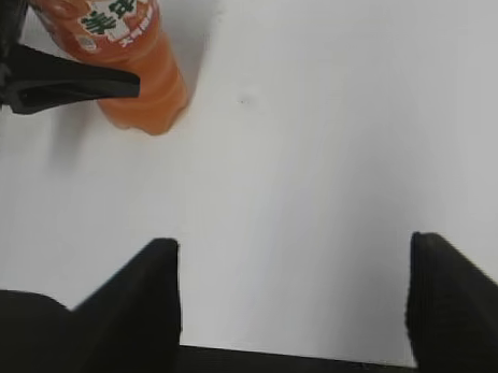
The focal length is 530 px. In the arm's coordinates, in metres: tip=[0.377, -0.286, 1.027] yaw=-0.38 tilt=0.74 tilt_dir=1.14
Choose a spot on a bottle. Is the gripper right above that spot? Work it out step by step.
Bottle: at (117, 36)
Spot straight below the gripper: (275, 317)
Error right in the image ~ -0.091 m
Error up in the image ~ 0.150 m
Image right, in the arm's axes = (cos(yaw), sin(yaw)) = (cos(-0.38), sin(-0.38)) = (0.929, -0.371)
Image up, in the arm's axes = (-sin(yaw), cos(yaw)) = (0.371, 0.929)
Move = error right * image right + error up * image up = -0.091 * (0.929, -0.371) + 0.150 * (0.371, 0.929) = (-0.029, 0.173) m
Target = tip + move = (0.377, -0.286) + (-0.029, 0.173) = (0.348, -0.113) m
Distance to move = sqrt((-0.029)**2 + 0.173**2) = 0.175 m
Lined up (within 0.02 m)? 0.175 >= 0.02, so no
